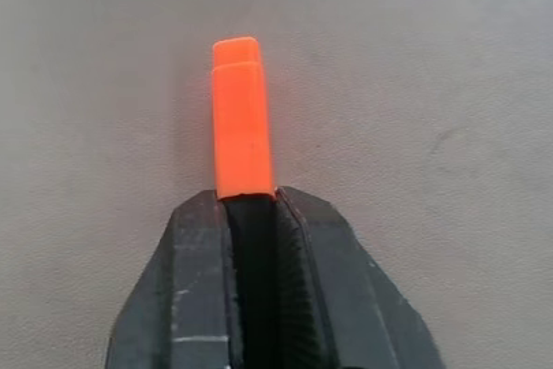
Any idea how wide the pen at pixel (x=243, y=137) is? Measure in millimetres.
10 mm, roughly.
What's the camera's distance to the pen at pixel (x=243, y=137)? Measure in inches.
Depth: 4 in.
